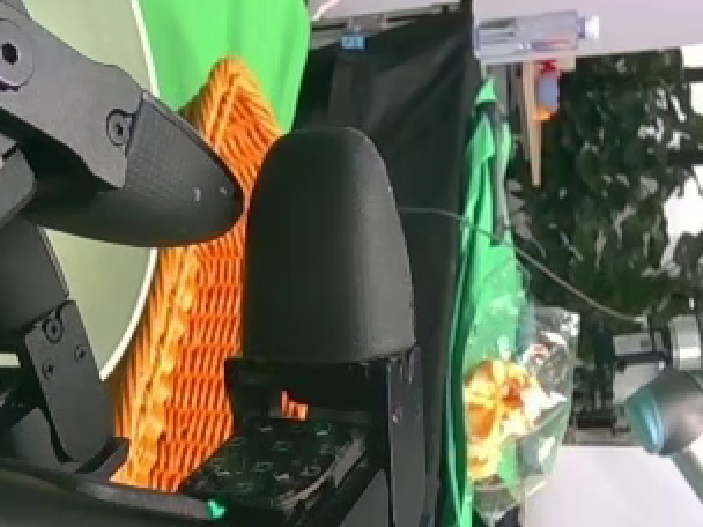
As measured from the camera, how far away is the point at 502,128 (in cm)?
138.7

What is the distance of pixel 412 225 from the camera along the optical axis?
3.806ft

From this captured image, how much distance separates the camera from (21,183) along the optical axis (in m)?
0.117

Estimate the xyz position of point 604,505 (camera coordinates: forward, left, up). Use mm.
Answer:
(1944, -547, -526)

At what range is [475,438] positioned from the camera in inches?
41.93

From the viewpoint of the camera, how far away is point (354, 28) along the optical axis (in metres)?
1.378

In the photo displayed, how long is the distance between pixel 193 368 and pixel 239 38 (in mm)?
280

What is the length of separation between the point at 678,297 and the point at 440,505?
373.2cm

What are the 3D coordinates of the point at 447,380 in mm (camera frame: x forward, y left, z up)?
(1045, -110, -137)

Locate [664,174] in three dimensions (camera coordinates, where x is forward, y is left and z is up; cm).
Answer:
(465.7, -156.3, 43.6)

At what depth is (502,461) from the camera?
3.567 ft

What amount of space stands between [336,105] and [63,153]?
1181 mm

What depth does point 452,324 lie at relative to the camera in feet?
3.555

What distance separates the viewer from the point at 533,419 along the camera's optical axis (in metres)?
1.068

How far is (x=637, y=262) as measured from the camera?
4518 millimetres
